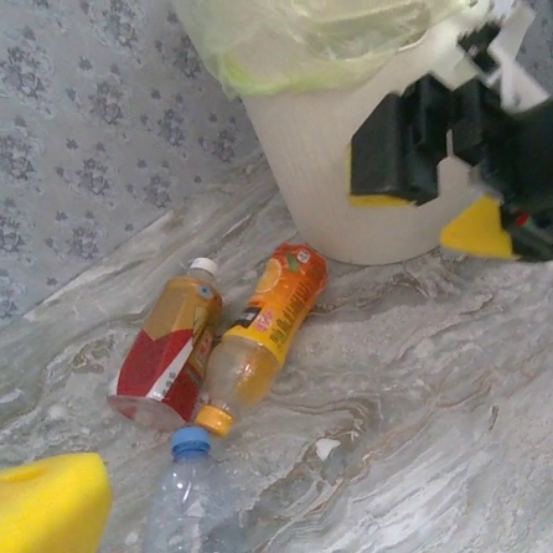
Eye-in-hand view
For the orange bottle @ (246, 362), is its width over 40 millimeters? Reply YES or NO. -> YES.
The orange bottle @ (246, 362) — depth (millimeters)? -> Approx. 437 millimeters.
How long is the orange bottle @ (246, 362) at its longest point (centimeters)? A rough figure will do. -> Approx. 20 centimeters.
